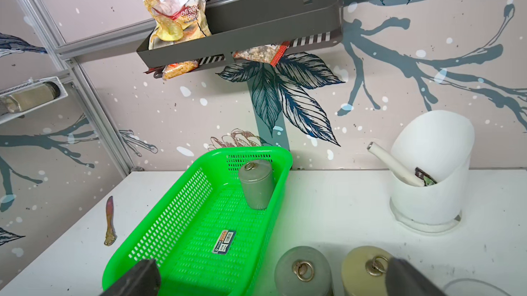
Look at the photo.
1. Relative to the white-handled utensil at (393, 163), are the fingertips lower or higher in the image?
Lower.
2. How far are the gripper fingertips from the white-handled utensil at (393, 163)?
384 mm.
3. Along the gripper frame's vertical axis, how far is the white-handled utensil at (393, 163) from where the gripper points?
Down by 140 mm.
